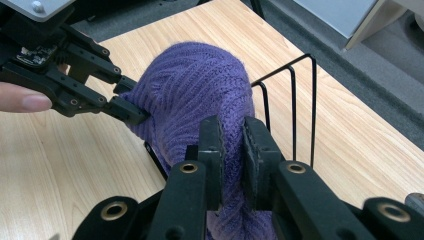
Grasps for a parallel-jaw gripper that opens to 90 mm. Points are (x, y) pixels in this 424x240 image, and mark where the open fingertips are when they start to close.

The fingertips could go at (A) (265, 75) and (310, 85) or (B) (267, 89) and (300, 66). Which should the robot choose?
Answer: B

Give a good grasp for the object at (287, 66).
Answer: [[258, 95], [306, 61]]

